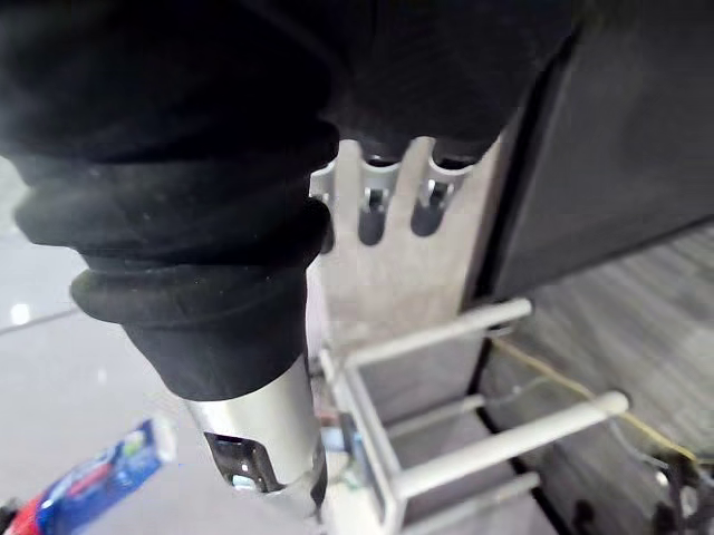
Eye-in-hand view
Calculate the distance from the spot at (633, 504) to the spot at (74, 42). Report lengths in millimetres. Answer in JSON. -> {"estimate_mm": 1477}
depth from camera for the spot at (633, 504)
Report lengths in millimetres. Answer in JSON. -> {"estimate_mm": 996}
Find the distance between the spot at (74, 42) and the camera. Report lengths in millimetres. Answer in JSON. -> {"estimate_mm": 33}
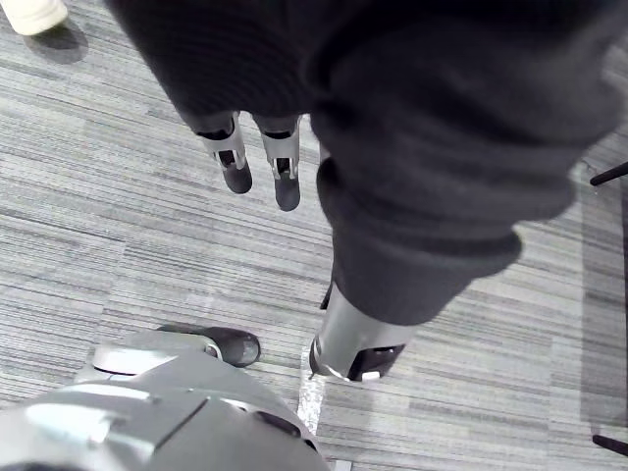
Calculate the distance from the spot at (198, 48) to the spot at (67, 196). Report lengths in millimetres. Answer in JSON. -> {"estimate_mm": 656}
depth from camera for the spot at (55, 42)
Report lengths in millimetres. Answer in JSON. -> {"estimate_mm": 579}
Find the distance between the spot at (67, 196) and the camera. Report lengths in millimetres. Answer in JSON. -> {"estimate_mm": 537}
